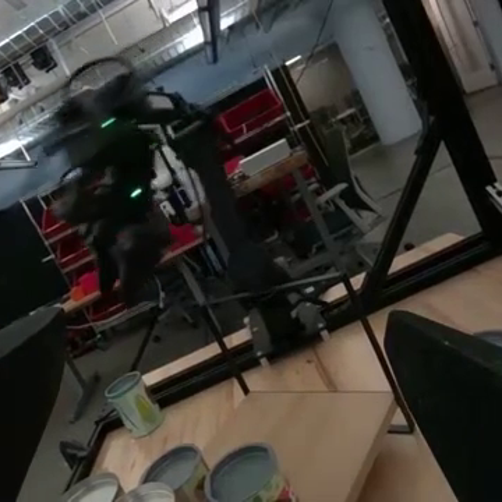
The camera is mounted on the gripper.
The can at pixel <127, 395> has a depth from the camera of 0.729 m.
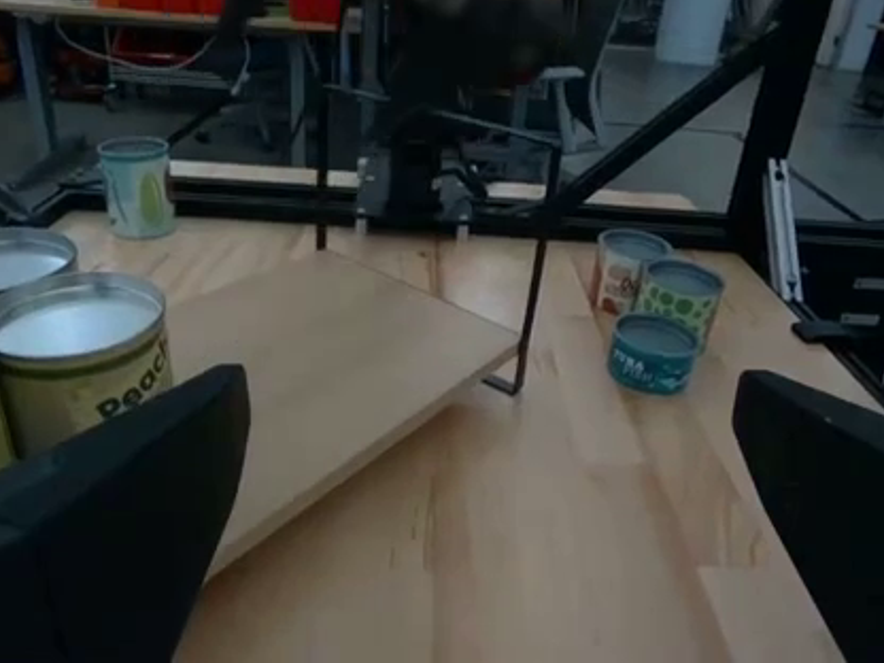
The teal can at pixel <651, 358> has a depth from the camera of 0.505 m.
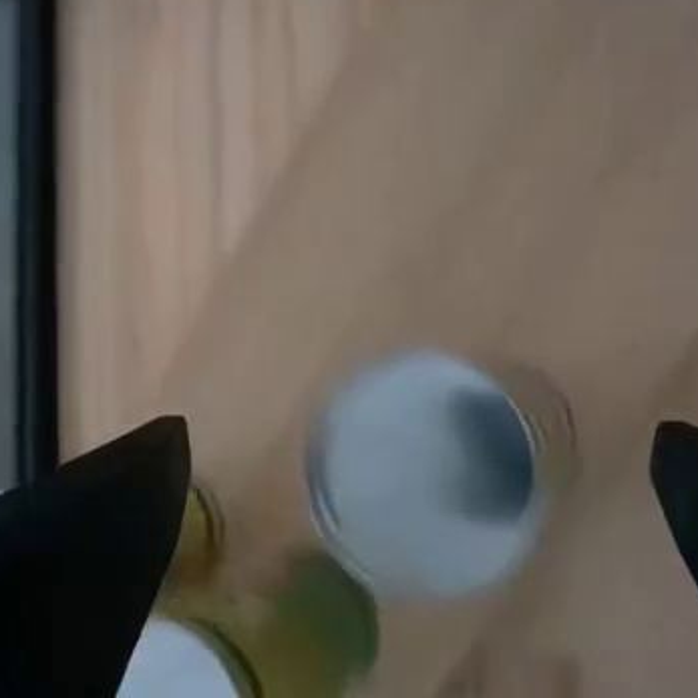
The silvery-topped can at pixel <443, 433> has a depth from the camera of 0.178 m.
